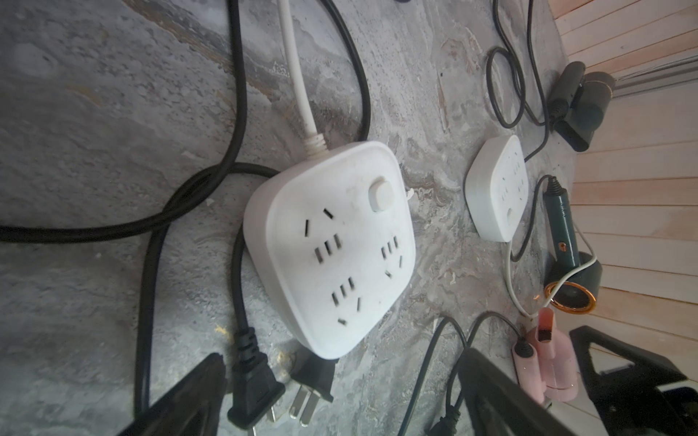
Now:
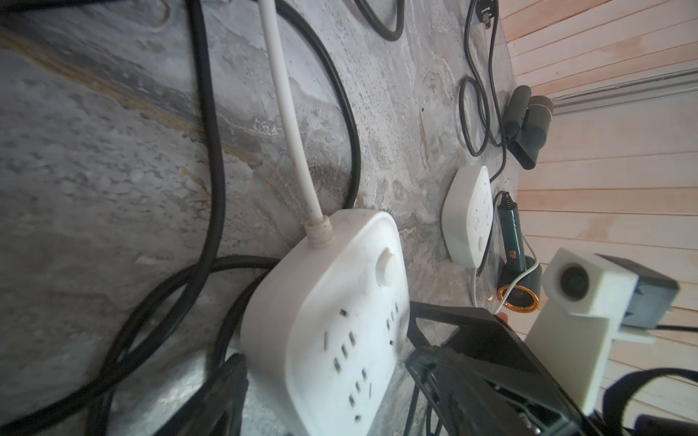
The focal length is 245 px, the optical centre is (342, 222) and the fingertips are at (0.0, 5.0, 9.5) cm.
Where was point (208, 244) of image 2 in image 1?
[231, 147]
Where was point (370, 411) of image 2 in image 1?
[358, 324]
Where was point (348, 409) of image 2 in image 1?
[330, 304]
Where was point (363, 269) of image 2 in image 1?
[353, 183]
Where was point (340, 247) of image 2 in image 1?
[328, 157]
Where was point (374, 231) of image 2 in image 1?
[368, 156]
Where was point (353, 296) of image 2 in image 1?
[340, 203]
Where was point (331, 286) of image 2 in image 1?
[315, 184]
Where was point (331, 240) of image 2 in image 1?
[322, 152]
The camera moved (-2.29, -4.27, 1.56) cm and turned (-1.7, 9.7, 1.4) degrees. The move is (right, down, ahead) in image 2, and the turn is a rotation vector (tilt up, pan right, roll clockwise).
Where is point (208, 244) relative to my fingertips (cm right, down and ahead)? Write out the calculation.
Match in image 1: (231, 147)
Lens distortion: small
Without the rotation = (231, 147) rotated by (1.7, -9.7, -1.4) degrees = (173, 135)
Shift in y = 135 - 244 = -109 px
Pixels from centre = 135 - 222 = -87 px
Depth = (focal length * move down - pixels from centre * move ahead) / shift = (245 * (-4.27) - (-87) * 1.56) / (-109) = (-1046.15 - (-135.72)) / (-109) = -910.43 / (-109) = 8.4 cm
Right of the camera = (x - centre x) * depth / focal length = (208 - 342) * 8.4 / 245 = -4.6 cm
Down from the camera = (y - centre y) * depth / focal length = (244 - 222) * 8.4 / 245 = 0.8 cm
From the fingertips = (right, down, depth) - fingertips = (-4.6, 0.8, 8.4) - (0.0, 5.0, 9.5) = (-4.6, -4.2, -1.1) cm
Is that point where the fingertips would close? no
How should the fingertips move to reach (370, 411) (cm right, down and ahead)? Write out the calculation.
Match in image 1: (358, 324)
Lens distortion: small
Without the rotation = (358, 324) rotated by (1.7, -9.7, -1.4) degrees = (319, 316)
Shift in y = 316 - 411 = -95 px
Pixels from centre = 316 - 222 = 94 px
Depth = (focal length * move down - pixels from centre * move ahead) / shift = (245 * (-4.27) - 94 * 1.56) / (-95) = (-1046.15 - 146.64) / (-95) = -1192.79 / (-95) = 12.6 cm
Right of the camera: about 1.4 cm
Down from the camera: about 9.1 cm
From the fingertips = (right, down, depth) - fingertips = (1.4, 9.1, 12.6) - (0.0, 5.0, 9.5) = (1.4, 4.1, 3.1) cm
Is that point where the fingertips would close? no
